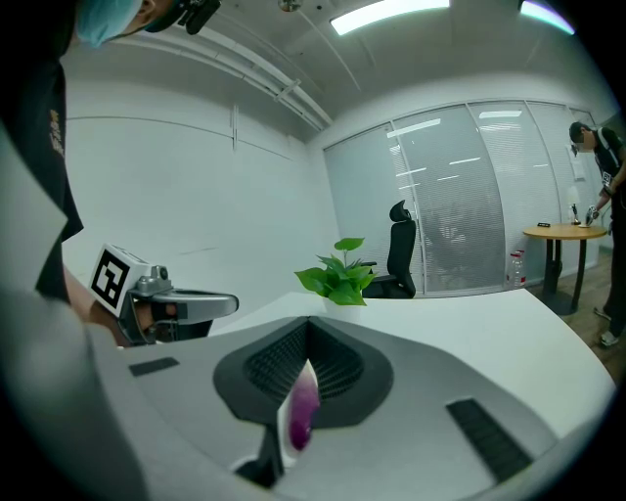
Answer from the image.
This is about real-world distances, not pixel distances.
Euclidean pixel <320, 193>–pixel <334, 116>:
131 cm
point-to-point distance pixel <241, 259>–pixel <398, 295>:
131 cm
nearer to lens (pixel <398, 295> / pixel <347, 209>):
Pixel <398, 295>
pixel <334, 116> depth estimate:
192 cm
